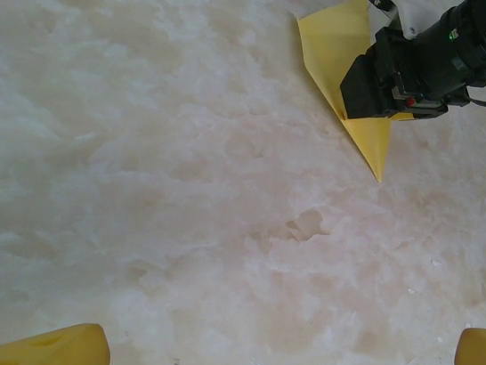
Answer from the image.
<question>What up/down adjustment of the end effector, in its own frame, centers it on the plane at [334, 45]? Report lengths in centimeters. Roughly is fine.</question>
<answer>The gripper should go 7 centimeters up.</answer>
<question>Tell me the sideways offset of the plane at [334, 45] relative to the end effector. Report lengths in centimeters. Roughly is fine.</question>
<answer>It's 6 centimeters right.</answer>
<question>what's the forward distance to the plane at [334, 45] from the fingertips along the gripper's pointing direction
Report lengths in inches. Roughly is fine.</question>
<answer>14 inches from the fingertips.</answer>
